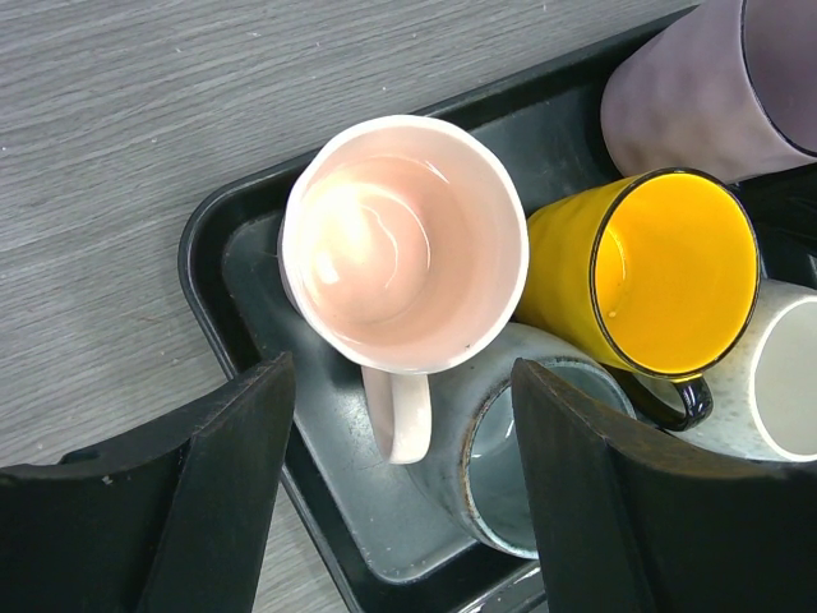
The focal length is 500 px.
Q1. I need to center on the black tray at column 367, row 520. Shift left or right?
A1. Left

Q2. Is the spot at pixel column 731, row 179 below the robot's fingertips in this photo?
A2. Nope

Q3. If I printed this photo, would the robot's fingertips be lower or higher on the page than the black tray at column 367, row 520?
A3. Higher

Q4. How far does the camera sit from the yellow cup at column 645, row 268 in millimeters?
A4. 270 millimetres

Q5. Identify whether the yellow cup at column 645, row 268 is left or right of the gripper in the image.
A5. Right

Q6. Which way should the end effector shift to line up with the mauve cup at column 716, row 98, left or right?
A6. Right

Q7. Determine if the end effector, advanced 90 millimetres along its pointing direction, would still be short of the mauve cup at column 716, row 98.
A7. Yep

